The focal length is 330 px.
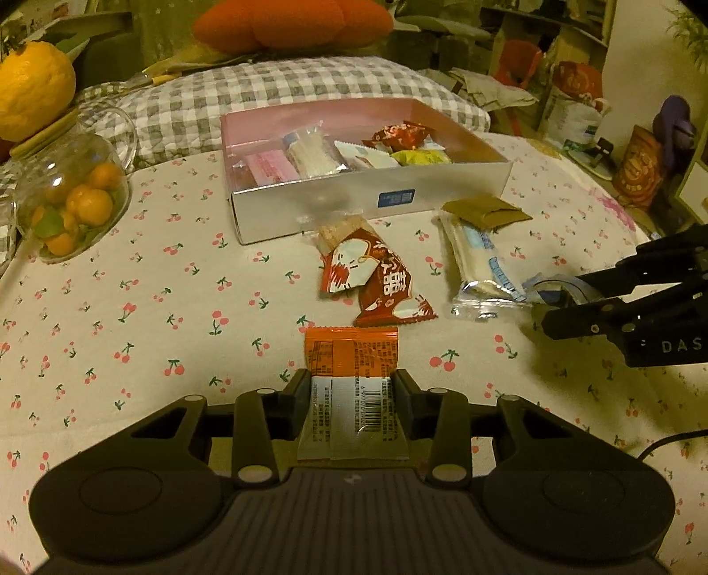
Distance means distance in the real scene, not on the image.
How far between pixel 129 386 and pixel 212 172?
0.242 meters

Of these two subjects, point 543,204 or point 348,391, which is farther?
point 543,204

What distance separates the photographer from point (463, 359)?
0.600 feet

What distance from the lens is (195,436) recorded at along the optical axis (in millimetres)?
72

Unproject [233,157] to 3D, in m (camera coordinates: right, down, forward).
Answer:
(-0.132, -0.160, 0.328)

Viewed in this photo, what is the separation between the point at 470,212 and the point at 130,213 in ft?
1.038

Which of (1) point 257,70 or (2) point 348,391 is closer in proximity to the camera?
(2) point 348,391

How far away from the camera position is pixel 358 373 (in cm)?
15.3

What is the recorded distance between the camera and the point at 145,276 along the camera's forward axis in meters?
0.220

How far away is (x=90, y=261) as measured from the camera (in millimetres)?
229

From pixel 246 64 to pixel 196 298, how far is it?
0.453 meters

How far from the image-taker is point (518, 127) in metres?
1.161

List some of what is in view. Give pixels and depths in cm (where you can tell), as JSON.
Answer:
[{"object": "pink-lined box", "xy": [310, 207], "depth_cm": 23.4}, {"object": "long white packet", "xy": [478, 260], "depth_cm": 20.3}, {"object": "orange-and-clear snack packet", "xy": [352, 354]}, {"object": "checked pillow", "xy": [288, 97], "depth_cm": 35.1}, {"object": "gold packet", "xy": [484, 209], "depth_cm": 23.6}]

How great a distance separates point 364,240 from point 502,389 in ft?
0.396

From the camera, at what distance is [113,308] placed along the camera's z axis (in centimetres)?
19.8

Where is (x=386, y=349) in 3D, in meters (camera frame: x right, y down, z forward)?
(0.018, 0.024, 0.159)

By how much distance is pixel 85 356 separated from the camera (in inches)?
6.74

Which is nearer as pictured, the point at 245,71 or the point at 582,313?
the point at 582,313
